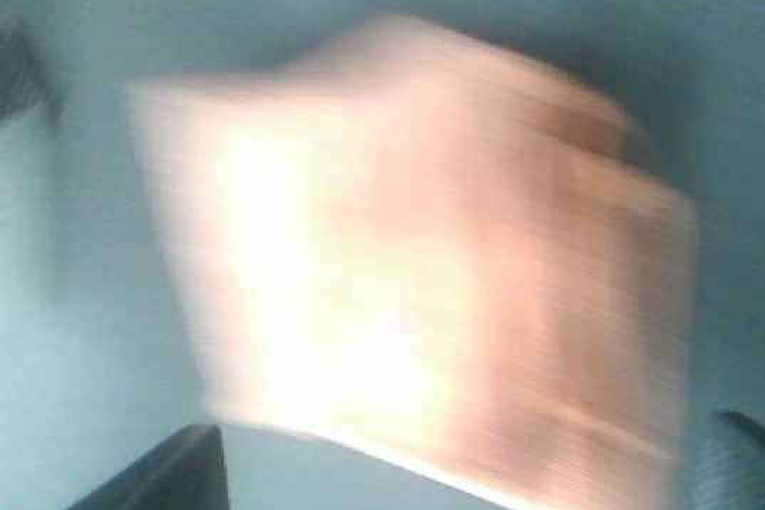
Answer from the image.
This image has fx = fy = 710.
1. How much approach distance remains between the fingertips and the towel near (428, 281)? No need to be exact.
Approx. 11 cm
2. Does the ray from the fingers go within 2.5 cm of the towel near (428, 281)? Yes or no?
Yes
